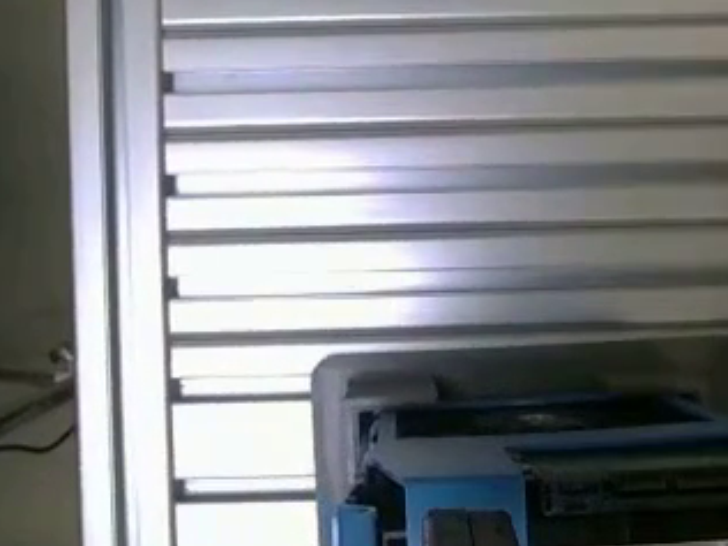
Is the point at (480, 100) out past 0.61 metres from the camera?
No
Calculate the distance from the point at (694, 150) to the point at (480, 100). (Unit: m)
0.08 metres
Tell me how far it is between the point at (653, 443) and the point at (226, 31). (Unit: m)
0.23 metres
